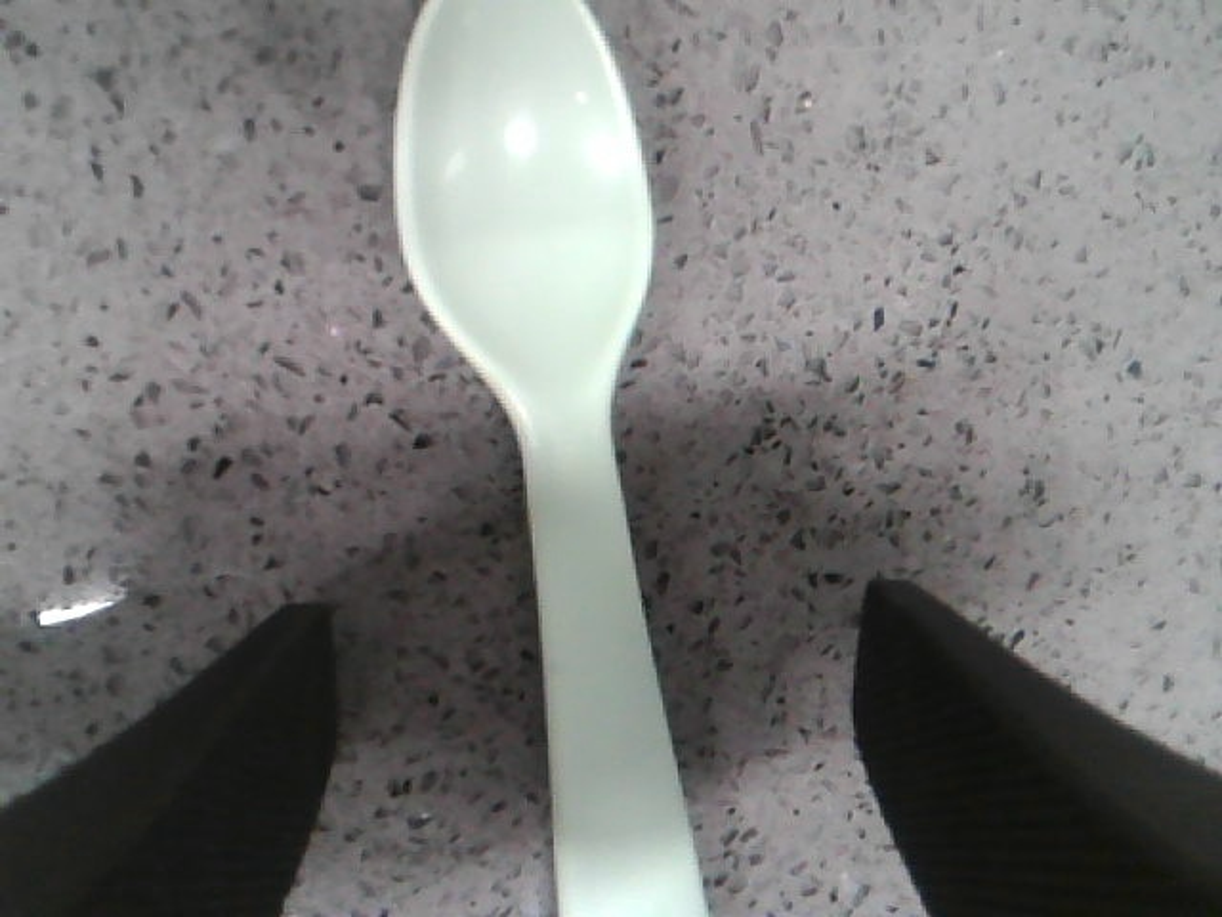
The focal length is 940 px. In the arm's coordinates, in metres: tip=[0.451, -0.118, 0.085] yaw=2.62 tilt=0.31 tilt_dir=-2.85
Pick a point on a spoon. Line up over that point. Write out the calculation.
Spoon: pixel (520, 170)
Going straight down, the gripper lands at: (584, 652)
Offset right in the image ≈ -0.009 m
Offset up in the image ≈ 0.062 m
Image right, in the arm's axes = (cos(yaw), sin(yaw)) = (cos(2.62), sin(2.62)) = (-0.867, 0.498)
Image up, in the arm's axes = (-sin(yaw), cos(yaw)) = (-0.498, -0.867)
Move = offset right × image right + offset up × image up = -0.009 × (-0.867, 0.498) + 0.062 × (-0.498, -0.867) = (-0.023, -0.058) m
Goal = tip + move = (0.451, -0.118) + (-0.023, -0.058) = (0.428, -0.176) m
Length of the move = √((-0.023)² + (-0.058)²) = 0.062 m
Lined up to begin with (within 0.02 m)? 0.062 ≥ 0.02, so no
